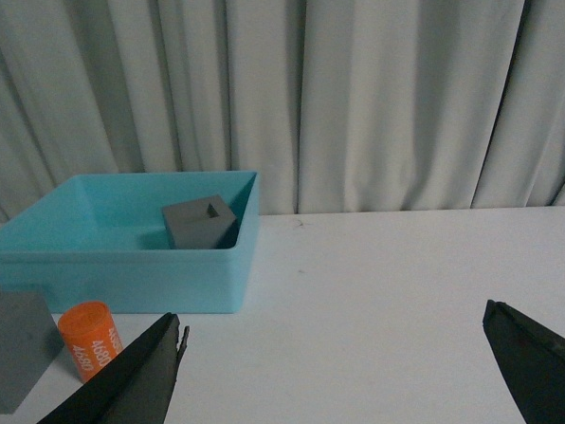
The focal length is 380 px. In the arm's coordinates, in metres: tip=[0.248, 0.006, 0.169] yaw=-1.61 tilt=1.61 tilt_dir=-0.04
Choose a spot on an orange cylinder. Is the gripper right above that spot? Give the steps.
Orange cylinder: pixel (86, 326)
Spot straight below the gripper: below the picture
Offset right in the picture ~ -0.205 m
Offset up in the picture ~ 0.196 m
Picture right, in the arm's axes = (cos(yaw), sin(yaw)) = (cos(-1.61), sin(-1.61)) = (-0.039, -0.999)
Picture up, in the arm's axes = (-sin(yaw), cos(yaw)) = (0.999, -0.039)
Move = offset right * picture right + offset up * picture up = -0.205 * (-0.039, -0.999) + 0.196 * (0.999, -0.039) = (0.204, 0.197) m
Target = tip + move = (0.248, 0.006) + (0.204, 0.197) = (0.452, 0.203) m
Distance to move = sqrt(0.204**2 + 0.197**2) = 0.284 m
Lined up (within 0.02 m)? 0.284 >= 0.02, so no
